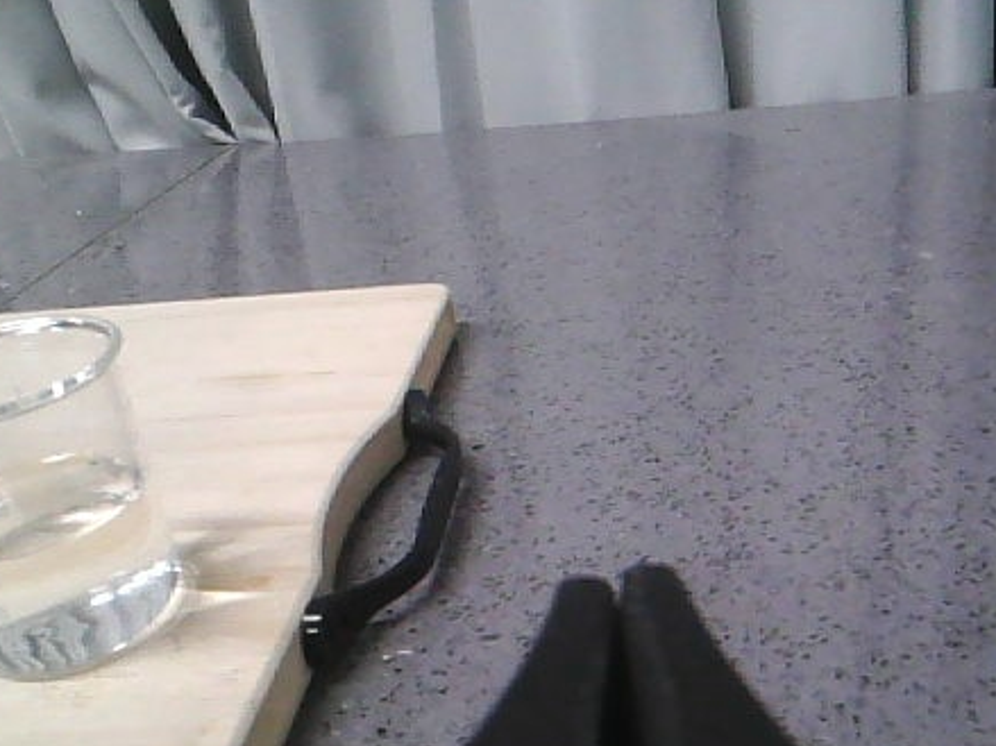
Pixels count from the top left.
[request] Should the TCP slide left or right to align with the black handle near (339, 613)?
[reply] Left
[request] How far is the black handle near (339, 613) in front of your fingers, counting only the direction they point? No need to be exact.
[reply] ~11 cm
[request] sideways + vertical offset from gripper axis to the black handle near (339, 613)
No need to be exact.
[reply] 6 cm left and 7 cm down
